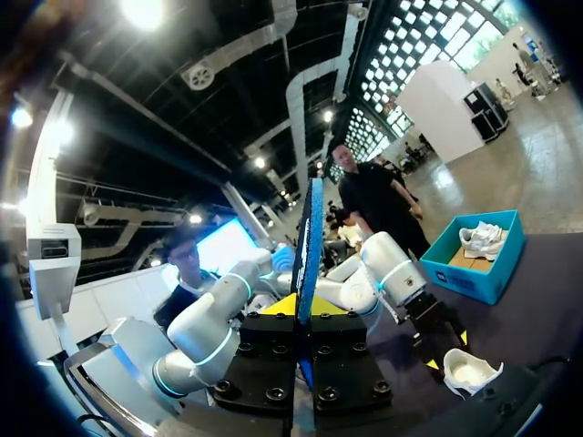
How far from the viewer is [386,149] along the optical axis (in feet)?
23.002

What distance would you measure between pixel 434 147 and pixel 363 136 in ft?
11.153

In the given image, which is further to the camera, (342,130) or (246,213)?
(342,130)

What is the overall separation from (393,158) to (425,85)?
3.834 metres

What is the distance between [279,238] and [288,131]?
411.6cm

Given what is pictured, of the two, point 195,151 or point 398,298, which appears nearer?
point 398,298

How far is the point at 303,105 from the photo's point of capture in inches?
220.93

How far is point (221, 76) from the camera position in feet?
10.509

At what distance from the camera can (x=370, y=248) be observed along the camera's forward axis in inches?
18.01

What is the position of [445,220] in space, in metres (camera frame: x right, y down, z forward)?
(2.233, -0.047, 2.435)

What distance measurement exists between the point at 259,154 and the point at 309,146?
239.0 cm

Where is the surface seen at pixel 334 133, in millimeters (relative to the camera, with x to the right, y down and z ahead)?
(1356, -4050, 7858)

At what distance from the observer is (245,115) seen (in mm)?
4749

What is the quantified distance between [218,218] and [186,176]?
2.549m

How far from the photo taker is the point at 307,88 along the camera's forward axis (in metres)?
4.986

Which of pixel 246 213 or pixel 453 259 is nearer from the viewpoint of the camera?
pixel 453 259

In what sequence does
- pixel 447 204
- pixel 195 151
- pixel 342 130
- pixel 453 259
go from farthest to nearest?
pixel 342 130
pixel 195 151
pixel 447 204
pixel 453 259

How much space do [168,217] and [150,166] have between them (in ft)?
7.883

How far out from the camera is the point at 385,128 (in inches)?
255.61

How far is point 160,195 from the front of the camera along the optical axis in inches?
189.92

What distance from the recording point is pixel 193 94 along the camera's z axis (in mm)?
3153

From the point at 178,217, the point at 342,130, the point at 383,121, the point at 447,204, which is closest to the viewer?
the point at 447,204

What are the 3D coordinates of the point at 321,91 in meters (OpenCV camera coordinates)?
(0.562, -4.476, 5.363)
